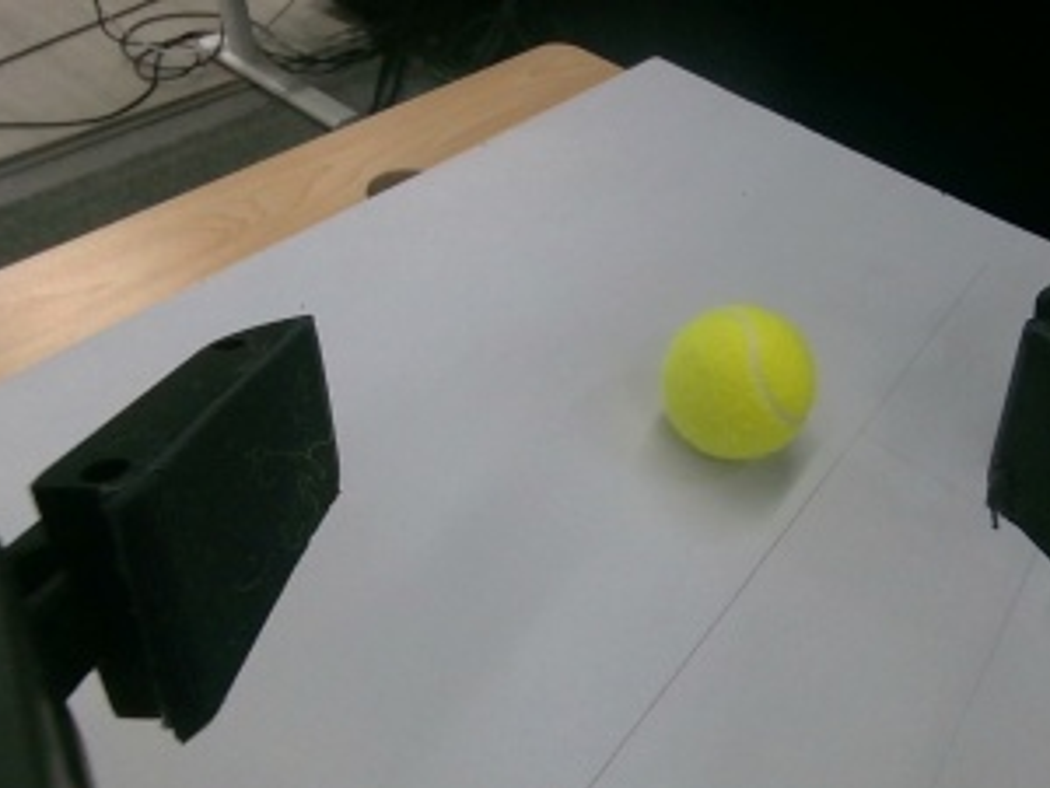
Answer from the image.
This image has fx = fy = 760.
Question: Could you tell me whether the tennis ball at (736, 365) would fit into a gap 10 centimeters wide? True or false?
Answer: True.

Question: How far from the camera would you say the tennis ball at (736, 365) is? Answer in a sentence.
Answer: The tennis ball at (736, 365) sits about 30.3 centimeters away.

